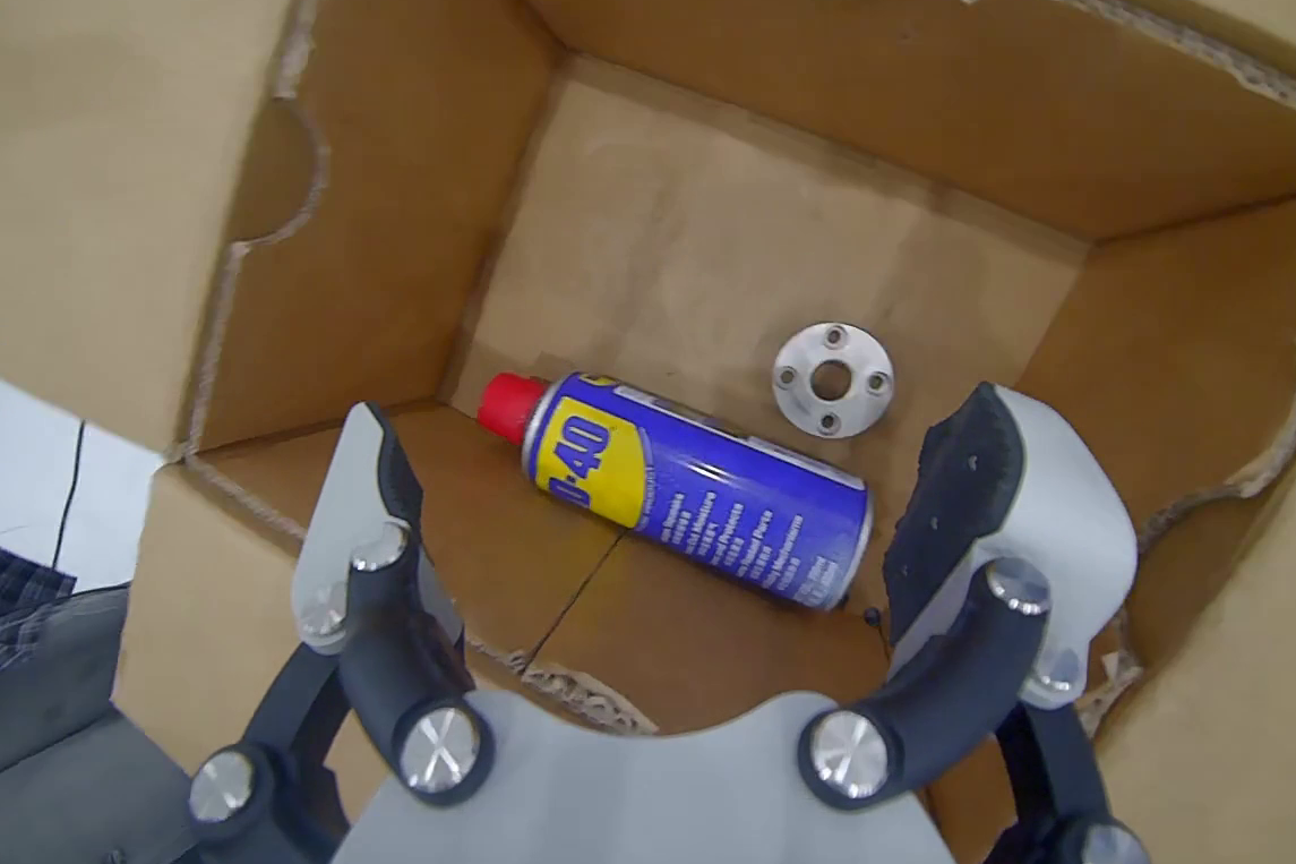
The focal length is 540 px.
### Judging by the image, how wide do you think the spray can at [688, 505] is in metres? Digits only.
0.061

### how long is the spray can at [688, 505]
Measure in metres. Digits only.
0.163

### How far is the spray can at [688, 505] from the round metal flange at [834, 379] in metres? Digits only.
0.099

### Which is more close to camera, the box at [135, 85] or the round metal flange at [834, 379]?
box

